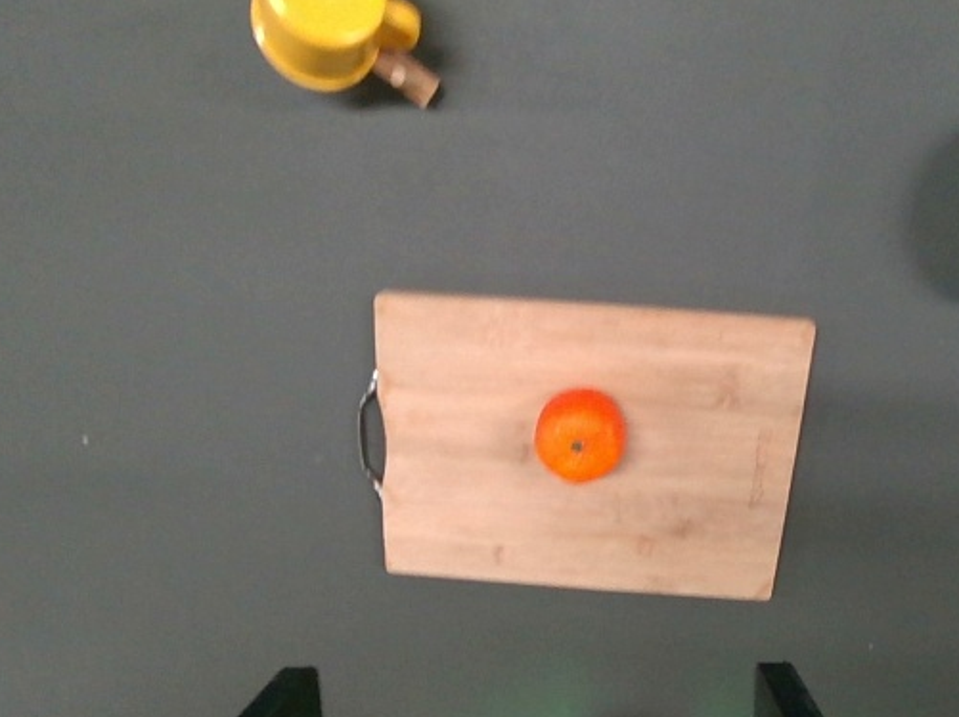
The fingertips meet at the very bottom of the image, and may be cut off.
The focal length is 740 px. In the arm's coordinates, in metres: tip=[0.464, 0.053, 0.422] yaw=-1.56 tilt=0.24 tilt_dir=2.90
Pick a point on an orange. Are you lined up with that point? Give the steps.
Orange: pixel (579, 429)
Spot straight below the gripper: (606, 341)
Error right in the picture: about -0.019 m
Error up in the picture: about -0.053 m
Picture right, in the arm's axes = (cos(yaw), sin(yaw)) = (cos(-1.56), sin(-1.56)) = (0.011, -1.000)
Picture up, in the arm's axes = (-sin(yaw), cos(yaw)) = (1.000, 0.011)
Move = error right * picture right + error up * picture up = -0.019 * (0.011, -1.000) + (-0.053) * (1.000, 0.011) = (-0.053, 0.018) m
Goal = tip + move = (0.464, 0.053) + (-0.053, 0.018) = (0.411, 0.071) m
Length of the move = sqrt((-0.053)^2 + 0.018^2) = 0.056 m
Lined up (within 0.02 m)? 0.056 >= 0.02, so no
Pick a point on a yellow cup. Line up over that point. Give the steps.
Yellow cup: pixel (320, 18)
Spot straight below the gripper: (606, 341)
Error right in the picture: about -0.153 m
Error up in the picture: about 0.204 m
Picture right, in the arm's axes = (cos(yaw), sin(yaw)) = (cos(-1.56), sin(-1.56)) = (0.011, -1.000)
Picture up, in the arm's axes = (-sin(yaw), cos(yaw)) = (1.000, 0.011)
Move = error right * picture right + error up * picture up = -0.153 * (0.011, -1.000) + 0.204 * (1.000, 0.011) = (0.202, 0.155) m
Goal = tip + move = (0.464, 0.053) + (0.202, 0.155) = (0.666, 0.208) m
Length of the move = sqrt(0.202^2 + 0.155^2) = 0.255 m
Lined up to begin with (within 0.02 m)? 0.255 >= 0.02, so no
